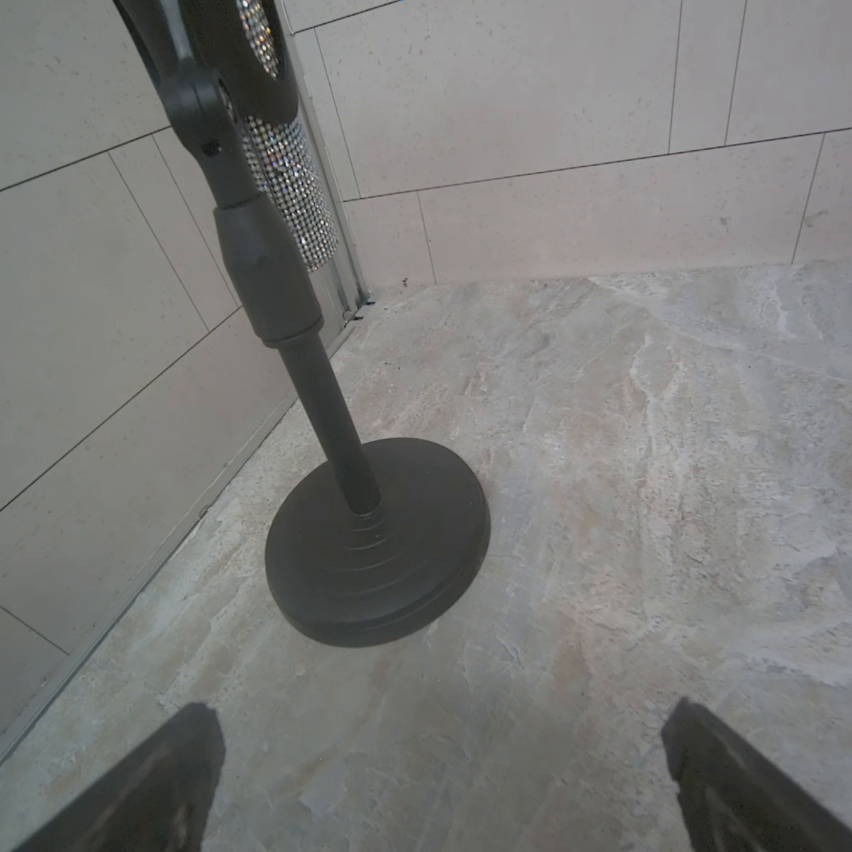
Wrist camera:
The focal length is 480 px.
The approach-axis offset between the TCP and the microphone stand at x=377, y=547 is 111 mm.
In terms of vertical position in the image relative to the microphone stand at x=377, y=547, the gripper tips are further down.
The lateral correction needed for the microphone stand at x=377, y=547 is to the left.
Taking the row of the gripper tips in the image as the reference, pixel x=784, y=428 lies above it.
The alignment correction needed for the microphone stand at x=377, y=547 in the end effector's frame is 32 mm to the left and 49 mm down.
